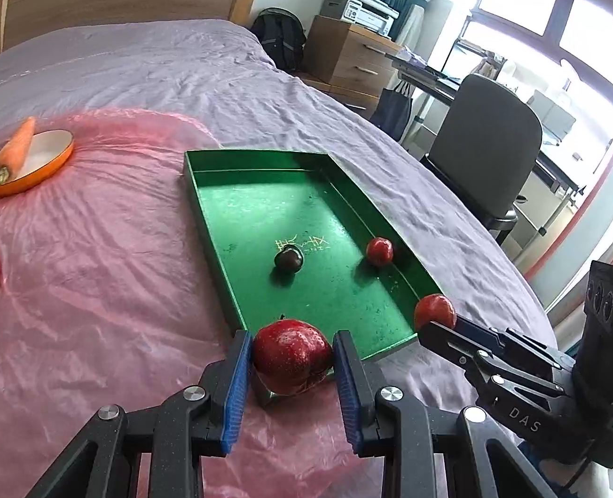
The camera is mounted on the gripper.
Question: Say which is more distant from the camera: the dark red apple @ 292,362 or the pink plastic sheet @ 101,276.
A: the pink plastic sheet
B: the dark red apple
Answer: A

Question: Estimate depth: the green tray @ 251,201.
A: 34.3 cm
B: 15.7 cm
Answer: A

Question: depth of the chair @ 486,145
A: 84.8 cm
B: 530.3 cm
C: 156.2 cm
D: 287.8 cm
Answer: A

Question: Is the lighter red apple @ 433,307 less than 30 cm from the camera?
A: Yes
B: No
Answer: A

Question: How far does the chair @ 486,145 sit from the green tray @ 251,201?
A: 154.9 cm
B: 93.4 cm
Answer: B

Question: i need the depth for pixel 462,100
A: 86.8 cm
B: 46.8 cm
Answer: A

